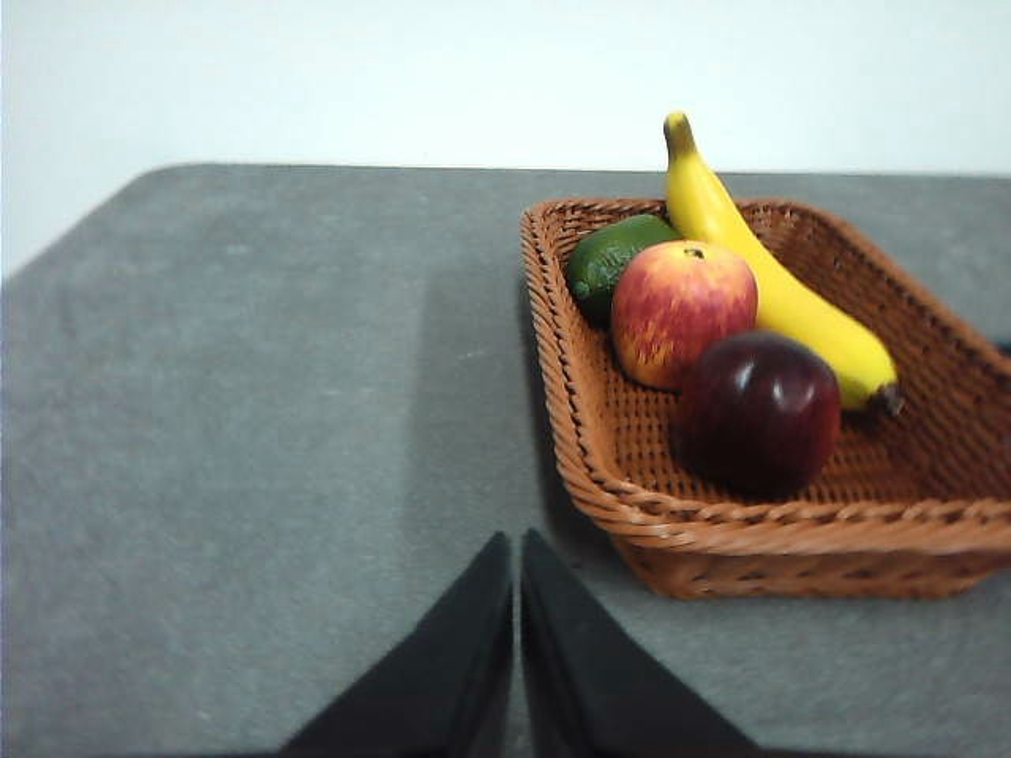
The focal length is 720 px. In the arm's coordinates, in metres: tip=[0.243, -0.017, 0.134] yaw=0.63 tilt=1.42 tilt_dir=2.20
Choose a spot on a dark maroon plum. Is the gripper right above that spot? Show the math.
Dark maroon plum: at (759, 408)
Going straight down, the gripper lands: below the image
Error right in the image ~ 0.092 m
Error up in the image ~ 0.137 m
Image right, in the arm's axes = (cos(yaw), sin(yaw)) = (cos(0.63), sin(0.63)) = (0.808, 0.589)
Image up, in the arm's axes = (-sin(yaw), cos(yaw)) = (-0.589, 0.808)
Move = error right * image right + error up * image up = 0.092 * (0.808, 0.589) + 0.137 * (-0.589, 0.808) = (-0.006, 0.165) m
Target = tip + move = (0.243, -0.017) + (-0.006, 0.165) = (0.237, 0.148) m
Distance to move = sqrt((-0.006)**2 + 0.165**2) = 0.165 m
Lined up (within 0.02 m)? 0.165 >= 0.02, so no
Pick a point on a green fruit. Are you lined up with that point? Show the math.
Green fruit: at (615, 255)
Going straight down, the gripper lands: below the image
Error right in the image ~ 0.052 m
Error up in the image ~ 0.275 m
Image right, in the arm's axes = (cos(yaw), sin(yaw)) = (cos(0.63), sin(0.63)) = (0.808, 0.589)
Image up, in the arm's axes = (-sin(yaw), cos(yaw)) = (-0.589, 0.808)
Move = error right * image right + error up * image up = 0.052 * (0.808, 0.589) + 0.275 * (-0.589, 0.808) = (-0.120, 0.253) m
Target = tip + move = (0.243, -0.017) + (-0.120, 0.253) = (0.123, 0.236) m
Distance to move = sqrt((-0.120)**2 + 0.253**2) = 0.280 m
Lined up (within 0.02 m)? 0.280 >= 0.02, so no
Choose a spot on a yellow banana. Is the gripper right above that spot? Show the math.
Yellow banana: at (768, 288)
Going straight down, the gripper lands: below the image
Error right in the image ~ 0.130 m
Error up in the image ~ 0.255 m
Image right, in the arm's axes = (cos(yaw), sin(yaw)) = (cos(0.63), sin(0.63)) = (0.808, 0.589)
Image up, in the arm's axes = (-sin(yaw), cos(yaw)) = (-0.589, 0.808)
Move = error right * image right + error up * image up = 0.130 * (0.808, 0.589) + 0.255 * (-0.589, 0.808) = (-0.045, 0.283) m
Target = tip + move = (0.243, -0.017) + (-0.045, 0.283) = (0.198, 0.266) m
Distance to move = sqrt((-0.045)**2 + 0.283**2) = 0.287 m
Lined up (within 0.02 m)? 0.287 >= 0.02, so no
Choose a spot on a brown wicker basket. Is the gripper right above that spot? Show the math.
Brown wicker basket: at (632, 493)
Going straight down, the gripper lands: below the image
Error right in the image ~ 0.036 m
Error up in the image ~ 0.081 m
Image right, in the arm's axes = (cos(yaw), sin(yaw)) = (cos(0.63), sin(0.63)) = (0.808, 0.589)
Image up, in the arm's axes = (-sin(yaw), cos(yaw)) = (-0.589, 0.808)
Move = error right * image right + error up * image up = 0.036 * (0.808, 0.589) + 0.081 * (-0.589, 0.808) = (-0.019, 0.087) m
Target = tip + move = (0.243, -0.017) + (-0.019, 0.087) = (0.224, 0.070) m
Distance to move = sqrt((-0.019)**2 + 0.087**2) = 0.089 m
Lined up (within 0.02 m)? 0.089 >= 0.02, so no
